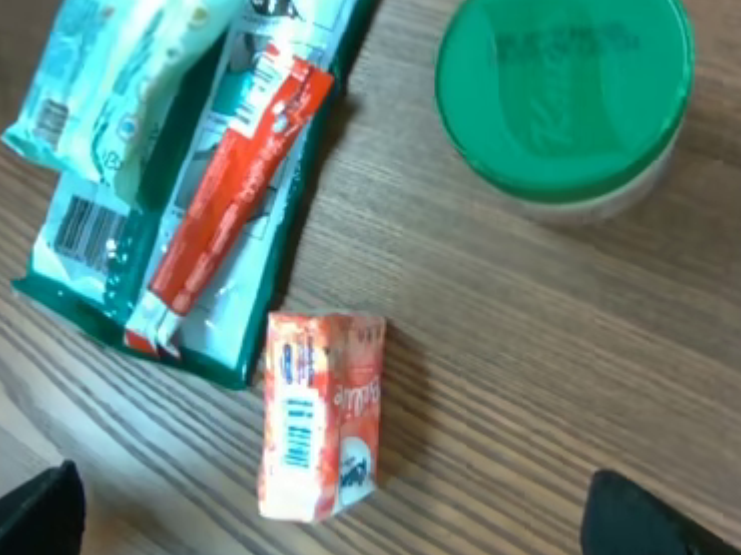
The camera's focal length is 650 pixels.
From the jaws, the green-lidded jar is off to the right as seen in the photo.
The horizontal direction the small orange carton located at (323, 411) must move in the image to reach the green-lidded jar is right.
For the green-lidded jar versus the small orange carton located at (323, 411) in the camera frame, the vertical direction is up.
